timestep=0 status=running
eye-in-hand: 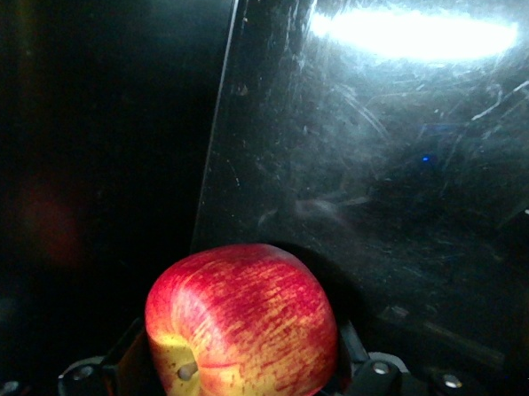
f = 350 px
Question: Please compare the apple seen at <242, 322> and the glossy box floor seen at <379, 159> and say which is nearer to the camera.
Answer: apple

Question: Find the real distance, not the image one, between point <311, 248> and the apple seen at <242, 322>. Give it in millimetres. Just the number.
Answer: 56

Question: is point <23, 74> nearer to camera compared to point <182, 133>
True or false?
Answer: true

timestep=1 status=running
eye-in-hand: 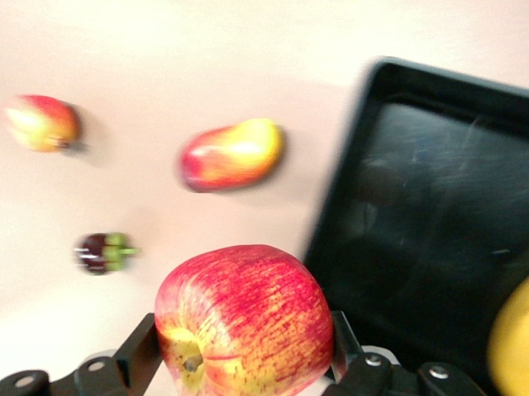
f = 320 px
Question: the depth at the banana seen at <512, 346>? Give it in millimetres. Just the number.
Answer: 253

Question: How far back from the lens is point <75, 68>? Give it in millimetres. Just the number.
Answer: 442

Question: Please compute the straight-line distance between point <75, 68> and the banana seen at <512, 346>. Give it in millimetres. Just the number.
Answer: 582

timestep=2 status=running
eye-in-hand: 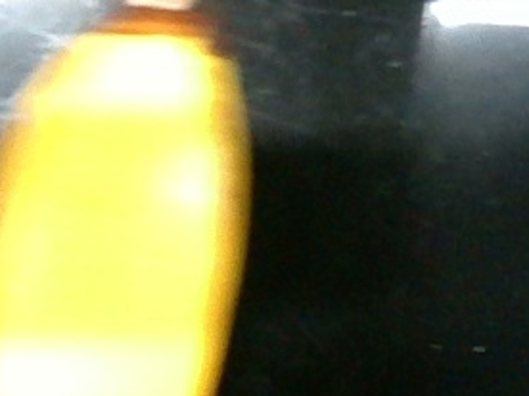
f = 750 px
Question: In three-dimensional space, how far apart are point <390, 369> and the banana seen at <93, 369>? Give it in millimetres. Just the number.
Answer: 73

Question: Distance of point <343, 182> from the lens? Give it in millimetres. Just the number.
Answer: 145

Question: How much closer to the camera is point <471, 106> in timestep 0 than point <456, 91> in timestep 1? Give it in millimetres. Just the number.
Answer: 96

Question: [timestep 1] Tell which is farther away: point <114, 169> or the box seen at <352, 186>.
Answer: point <114, 169>

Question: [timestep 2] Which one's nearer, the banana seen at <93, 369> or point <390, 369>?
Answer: banana seen at <93, 369>

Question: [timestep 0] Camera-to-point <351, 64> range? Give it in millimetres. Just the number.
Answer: 132

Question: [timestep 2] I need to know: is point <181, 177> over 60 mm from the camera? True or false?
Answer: true

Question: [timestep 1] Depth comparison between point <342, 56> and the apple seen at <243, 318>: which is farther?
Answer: point <342, 56>

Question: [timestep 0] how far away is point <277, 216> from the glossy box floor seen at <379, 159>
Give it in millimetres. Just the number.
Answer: 53

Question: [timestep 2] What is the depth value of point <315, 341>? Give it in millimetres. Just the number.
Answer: 150

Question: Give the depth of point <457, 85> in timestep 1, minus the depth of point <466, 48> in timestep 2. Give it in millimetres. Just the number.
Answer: 52

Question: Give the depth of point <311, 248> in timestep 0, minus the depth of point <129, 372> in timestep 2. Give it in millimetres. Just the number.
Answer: 50

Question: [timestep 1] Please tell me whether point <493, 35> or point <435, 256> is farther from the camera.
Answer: point <435, 256>

